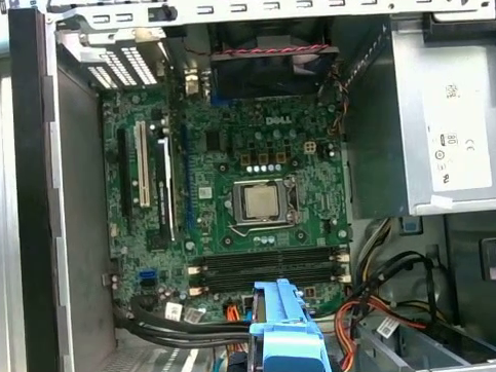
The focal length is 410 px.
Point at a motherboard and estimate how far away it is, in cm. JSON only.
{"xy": [226, 196], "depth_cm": 41.6}
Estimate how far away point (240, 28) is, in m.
0.274
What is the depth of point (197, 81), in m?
0.401
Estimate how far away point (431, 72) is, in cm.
28.6
